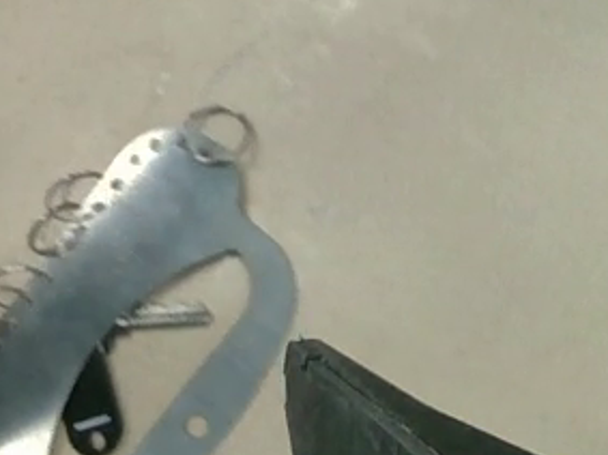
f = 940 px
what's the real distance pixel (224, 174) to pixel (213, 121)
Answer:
1.9 cm
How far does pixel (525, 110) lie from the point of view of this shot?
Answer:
29.7 cm
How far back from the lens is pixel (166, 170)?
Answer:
31.7 cm
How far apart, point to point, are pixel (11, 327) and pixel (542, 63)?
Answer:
19.3 cm
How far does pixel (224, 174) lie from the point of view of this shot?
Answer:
31.3 cm
